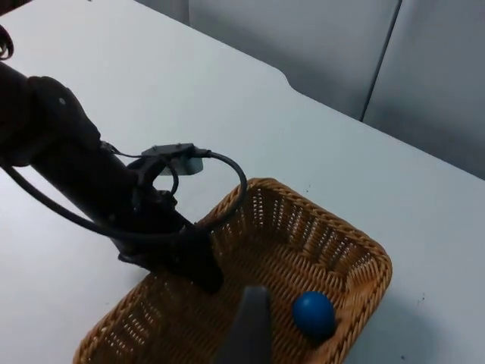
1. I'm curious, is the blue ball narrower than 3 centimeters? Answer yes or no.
no
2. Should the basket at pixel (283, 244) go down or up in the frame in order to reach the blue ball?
down
